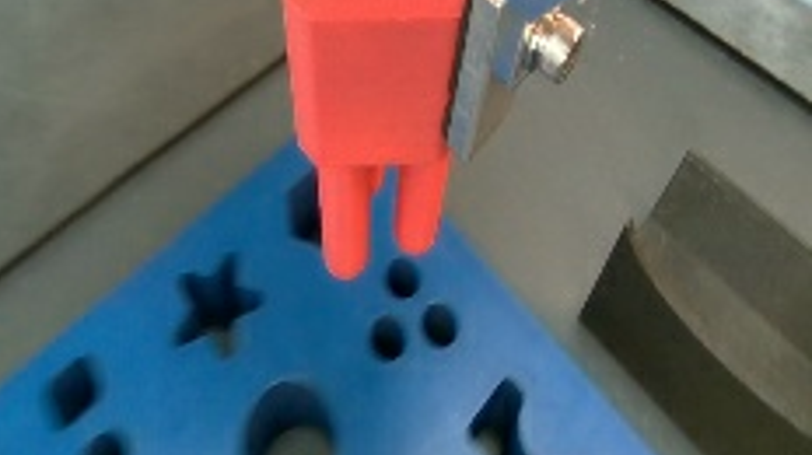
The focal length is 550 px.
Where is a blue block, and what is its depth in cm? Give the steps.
Location: (470, 453)
Opposite edges: (19, 371), (579, 371)
Apparent size = 579 − 19 = 560 px
True size ≈ 26.7 cm
Depth = focal length × true size ÷ apparent size = 550 × 26.7 ÷ 560 = 26.2 cm
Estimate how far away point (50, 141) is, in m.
0.348
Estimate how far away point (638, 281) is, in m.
0.273
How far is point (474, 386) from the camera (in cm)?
25.4
